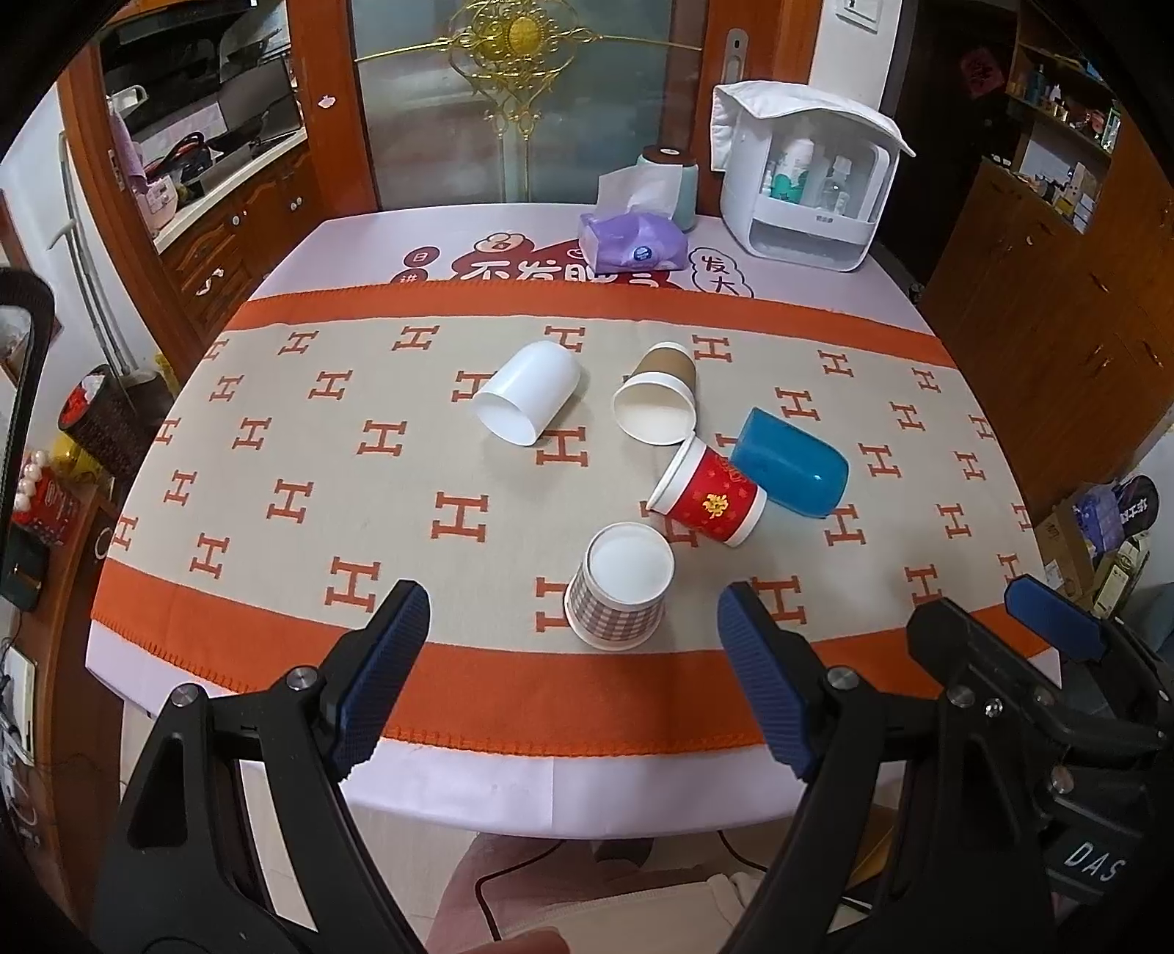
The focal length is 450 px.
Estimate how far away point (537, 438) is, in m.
0.401
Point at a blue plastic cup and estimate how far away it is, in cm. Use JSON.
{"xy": [800, 472], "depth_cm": 35.3}
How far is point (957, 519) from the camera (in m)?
0.384
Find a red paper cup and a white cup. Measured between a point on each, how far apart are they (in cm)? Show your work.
Red paper cup: at (698, 492), depth ≈ 33.1 cm
White cup: at (536, 382), depth ≈ 39.7 cm
Gap across the image ≈ 15.8 cm
Depth gap = 39.7 - 33.1 = 6.6 cm
Straight-line distance = sqrt(gap across the image^2 + depth gap^2) = sqrt(15.8^2 + 6.6^2) = 17.1 cm
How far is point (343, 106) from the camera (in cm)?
55.7
